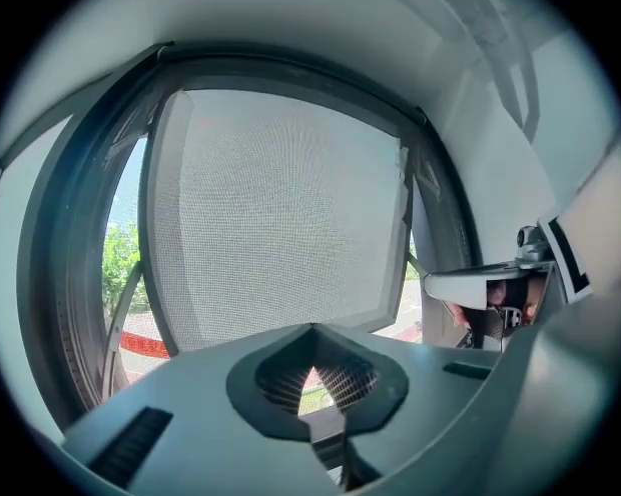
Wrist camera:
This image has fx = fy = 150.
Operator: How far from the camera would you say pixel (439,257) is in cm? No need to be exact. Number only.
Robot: 42
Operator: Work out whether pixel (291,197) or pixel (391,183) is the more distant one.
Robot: pixel (391,183)
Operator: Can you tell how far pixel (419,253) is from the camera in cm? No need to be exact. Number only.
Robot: 53
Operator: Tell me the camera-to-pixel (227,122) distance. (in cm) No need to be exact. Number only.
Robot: 29
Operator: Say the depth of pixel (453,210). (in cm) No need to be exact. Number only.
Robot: 34
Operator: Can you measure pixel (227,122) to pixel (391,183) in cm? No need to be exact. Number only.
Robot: 55
